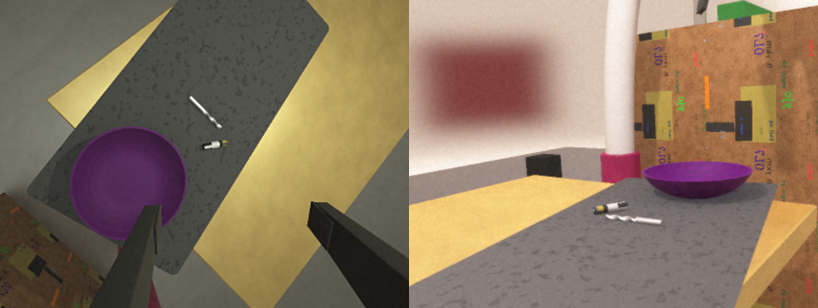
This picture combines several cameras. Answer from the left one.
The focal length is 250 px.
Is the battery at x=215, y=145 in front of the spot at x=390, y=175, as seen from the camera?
Yes
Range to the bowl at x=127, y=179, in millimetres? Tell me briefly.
Seen from the camera, the bowl at x=127, y=179 lies at a depth of 358 mm.
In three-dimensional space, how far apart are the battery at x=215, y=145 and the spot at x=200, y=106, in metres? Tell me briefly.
Measured in 3D, the distance from the battery at x=215, y=145 to the spot at x=200, y=106 is 0.067 m.
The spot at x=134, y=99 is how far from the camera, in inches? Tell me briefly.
The z-distance from the camera to the spot at x=134, y=99 is 14.2 in.
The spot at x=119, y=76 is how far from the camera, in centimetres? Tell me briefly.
Along the camera's viewing axis, the spot at x=119, y=76 is 35.2 cm out.
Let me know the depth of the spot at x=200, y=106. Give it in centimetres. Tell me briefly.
From the viewpoint of this photo, the spot at x=200, y=106 is 39.2 cm away.
